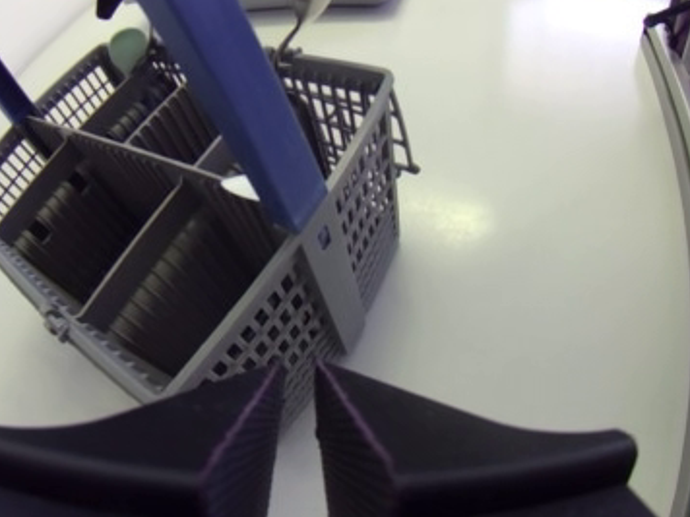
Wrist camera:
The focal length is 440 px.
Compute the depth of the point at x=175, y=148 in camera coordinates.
211 millimetres
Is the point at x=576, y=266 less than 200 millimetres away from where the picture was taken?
no
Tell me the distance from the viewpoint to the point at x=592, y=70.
323 millimetres
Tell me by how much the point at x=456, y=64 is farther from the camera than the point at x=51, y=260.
139 millimetres
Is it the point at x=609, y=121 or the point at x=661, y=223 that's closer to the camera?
the point at x=661, y=223
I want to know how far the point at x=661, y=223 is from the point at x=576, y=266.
82 millimetres
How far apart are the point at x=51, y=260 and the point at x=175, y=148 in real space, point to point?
97 millimetres
